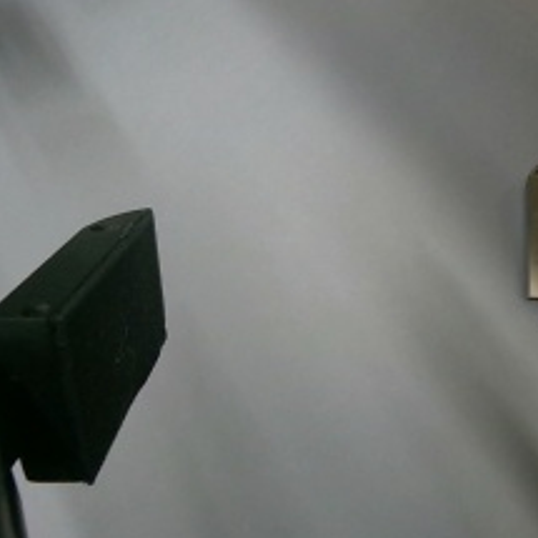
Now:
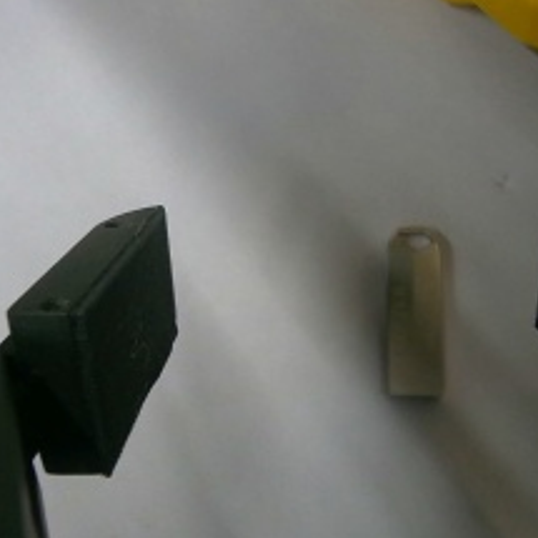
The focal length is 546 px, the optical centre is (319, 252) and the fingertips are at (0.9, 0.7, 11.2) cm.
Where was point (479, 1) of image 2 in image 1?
out of view
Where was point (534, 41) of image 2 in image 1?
out of view
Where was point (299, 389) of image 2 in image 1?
[448, 295]
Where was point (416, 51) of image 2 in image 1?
out of view
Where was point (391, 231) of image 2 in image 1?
[529, 170]
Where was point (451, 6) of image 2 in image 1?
out of view
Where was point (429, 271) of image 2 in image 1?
out of view
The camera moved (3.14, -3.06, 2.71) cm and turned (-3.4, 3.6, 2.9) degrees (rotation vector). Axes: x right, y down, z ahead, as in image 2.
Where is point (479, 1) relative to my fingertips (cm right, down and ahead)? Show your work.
In image 1: out of view, so can't triangulate
Depth: about 13.1 cm
Right of the camera = (x - centre x) * depth / focal length = (479 - 319) * 13.1 / 546 = 3.8 cm
Down from the camera = (y - centre y) * depth / focal length = (1 - 252) * 13.1 / 546 = -6.0 cm
From the fingertips = (right, down, depth) - fingertips = (3.8, -6.0, 13.1) - (0.9, 0.7, 11.2) = (2.9, -6.7, 1.9) cm
Between the fingers? no
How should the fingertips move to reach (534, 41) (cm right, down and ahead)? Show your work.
In image 1: out of view, so can't triangulate
Depth: about 12.6 cm
Right of the camera = (x - centre x) * depth / focal length = (534 - 319) * 12.6 / 546 = 5.0 cm
Down from the camera = (y - centre y) * depth / focal length = (41 - 252) * 12.6 / 546 = -4.9 cm
From the fingertips = (right, down, depth) - fingertips = (5.0, -4.9, 12.6) - (0.9, 0.7, 11.2) = (4.1, -5.6, 1.4) cm
Between the fingers? no
